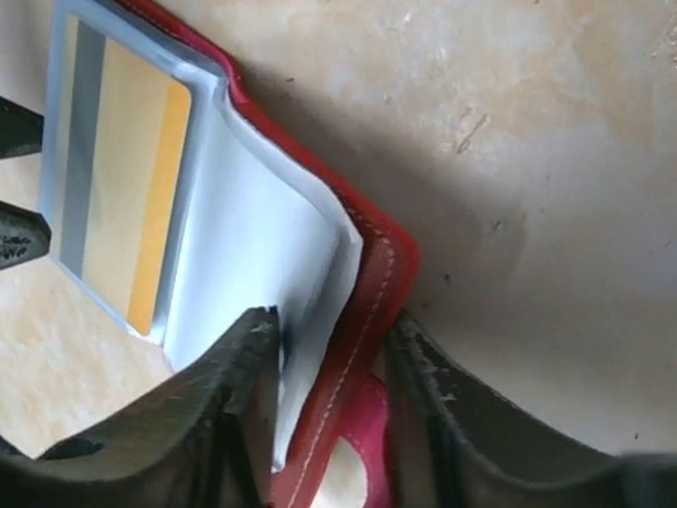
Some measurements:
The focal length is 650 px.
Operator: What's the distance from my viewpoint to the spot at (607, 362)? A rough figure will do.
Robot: 124 mm
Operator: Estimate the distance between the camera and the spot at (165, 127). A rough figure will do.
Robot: 171 mm
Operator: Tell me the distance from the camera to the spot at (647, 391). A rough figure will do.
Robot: 120 mm
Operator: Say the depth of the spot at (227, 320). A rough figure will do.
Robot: 172 mm
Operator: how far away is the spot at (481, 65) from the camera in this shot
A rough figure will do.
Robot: 124 mm
